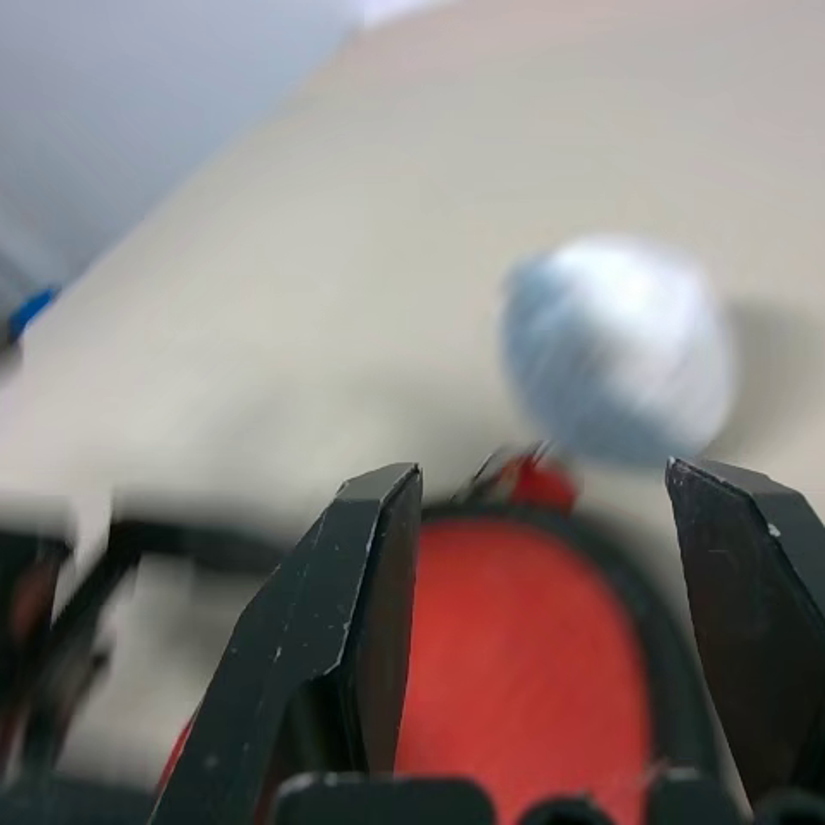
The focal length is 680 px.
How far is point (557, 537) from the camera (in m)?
0.212
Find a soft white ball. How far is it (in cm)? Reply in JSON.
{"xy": [617, 344], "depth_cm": 18.4}
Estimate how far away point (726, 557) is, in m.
0.081
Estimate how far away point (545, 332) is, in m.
0.194
